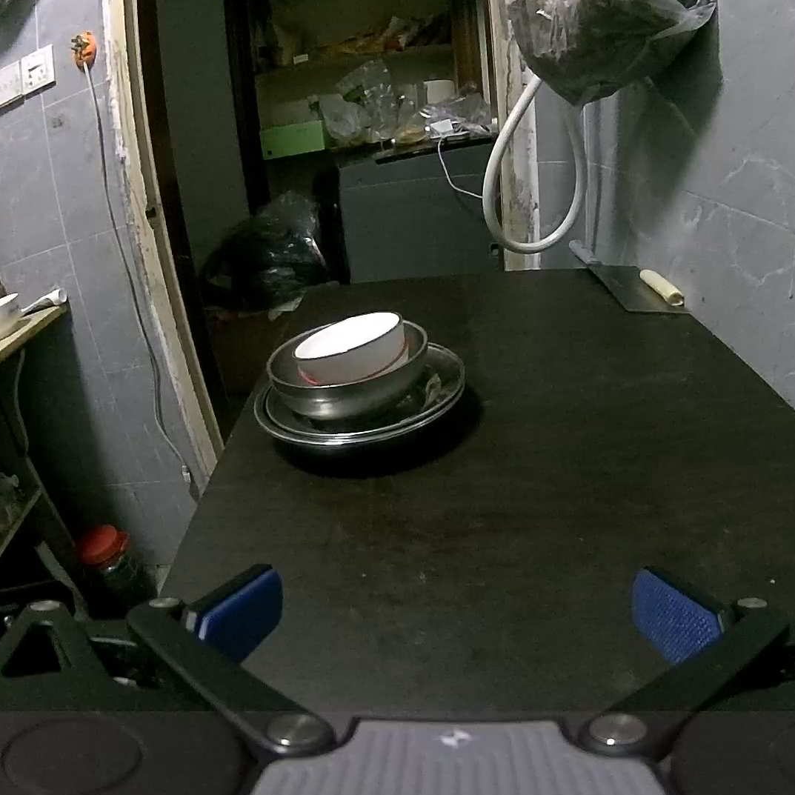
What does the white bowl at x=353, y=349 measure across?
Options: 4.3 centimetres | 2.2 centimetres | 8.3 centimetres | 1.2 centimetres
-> 8.3 centimetres
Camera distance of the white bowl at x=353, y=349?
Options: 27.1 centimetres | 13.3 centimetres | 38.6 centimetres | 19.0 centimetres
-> 38.6 centimetres
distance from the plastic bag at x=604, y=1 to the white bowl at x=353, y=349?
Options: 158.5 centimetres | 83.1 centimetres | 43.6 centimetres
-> 43.6 centimetres
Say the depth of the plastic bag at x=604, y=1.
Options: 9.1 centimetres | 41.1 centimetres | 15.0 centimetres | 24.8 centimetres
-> 41.1 centimetres
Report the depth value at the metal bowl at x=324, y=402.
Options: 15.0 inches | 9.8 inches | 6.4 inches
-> 15.0 inches
